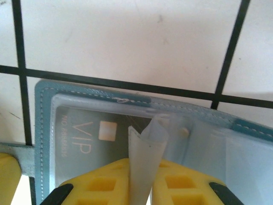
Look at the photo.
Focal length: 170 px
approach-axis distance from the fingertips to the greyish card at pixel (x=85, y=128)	0.6cm
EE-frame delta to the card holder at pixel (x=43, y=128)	5.3cm to the left, 2.0cm up and 0.8cm forward
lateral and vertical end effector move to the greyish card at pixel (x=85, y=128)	2.9cm to the left and 2.1cm up
